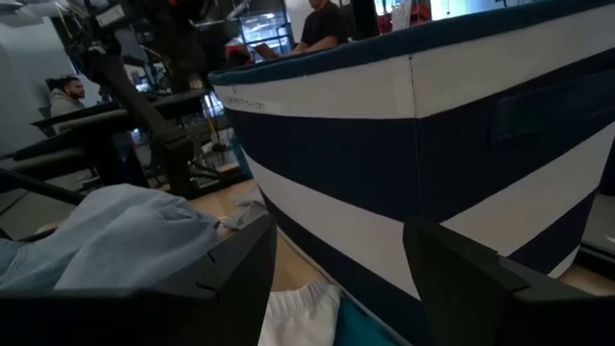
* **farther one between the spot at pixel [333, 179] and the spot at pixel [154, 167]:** spot at pixel [154, 167]
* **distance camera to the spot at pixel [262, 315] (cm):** 9
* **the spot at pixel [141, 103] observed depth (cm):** 69
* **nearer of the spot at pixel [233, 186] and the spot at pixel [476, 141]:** spot at pixel [476, 141]
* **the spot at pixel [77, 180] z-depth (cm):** 99
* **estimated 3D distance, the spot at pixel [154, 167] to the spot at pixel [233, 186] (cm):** 19
